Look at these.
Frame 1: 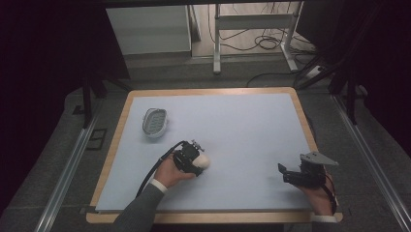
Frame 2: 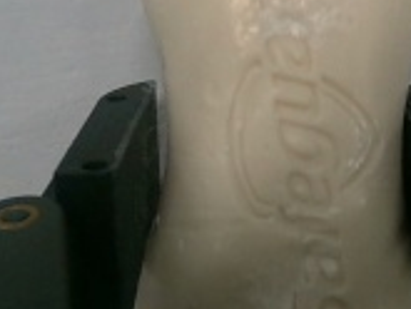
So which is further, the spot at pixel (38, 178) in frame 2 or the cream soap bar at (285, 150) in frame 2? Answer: the spot at pixel (38, 178) in frame 2
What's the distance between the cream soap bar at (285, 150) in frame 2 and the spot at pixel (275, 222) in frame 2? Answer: Straight line: 1.0 cm.
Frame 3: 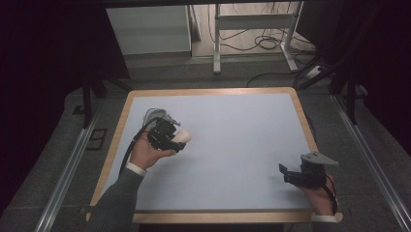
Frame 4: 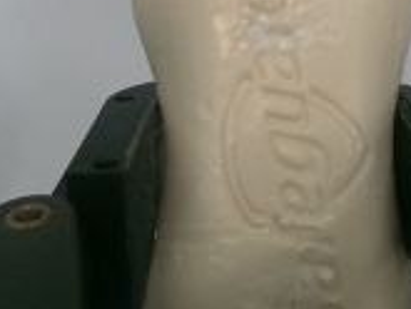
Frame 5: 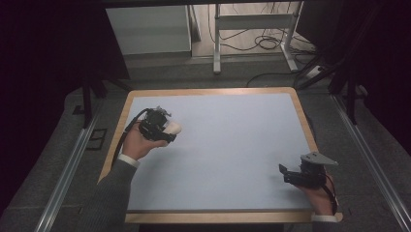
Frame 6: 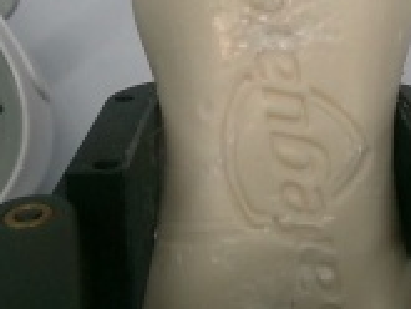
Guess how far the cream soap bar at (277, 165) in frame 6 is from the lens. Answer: It's roughly 8.1 cm from the lens.
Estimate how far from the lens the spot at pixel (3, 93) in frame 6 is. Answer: That's 16.8 cm.
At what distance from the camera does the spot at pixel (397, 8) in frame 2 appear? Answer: Depth: 7.7 cm.
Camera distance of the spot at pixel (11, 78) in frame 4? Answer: That's 21.5 cm.
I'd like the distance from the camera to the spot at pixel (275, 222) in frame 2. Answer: I'd say 7.5 cm.
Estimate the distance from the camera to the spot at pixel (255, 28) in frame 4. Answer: The camera is 8.0 cm from the spot at pixel (255, 28) in frame 4.
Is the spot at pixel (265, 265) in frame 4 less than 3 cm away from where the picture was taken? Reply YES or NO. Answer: NO.
